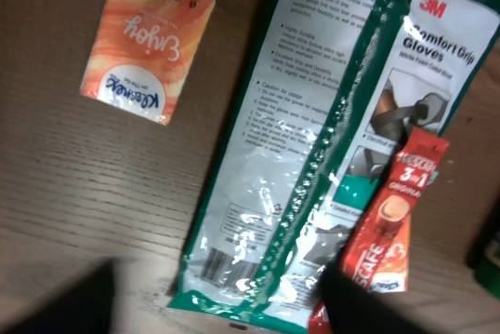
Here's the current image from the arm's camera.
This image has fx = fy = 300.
[request] If the image were rotated 90 degrees clockwise, would the teal packet located at (315, 139) be below or above the green-lidded jar located at (493, 269)?
[reply] above
[request] If the two vertical halves of the frame changed places, would the green-lidded jar located at (493, 269) be found to the right of the centre line?
[reply] no
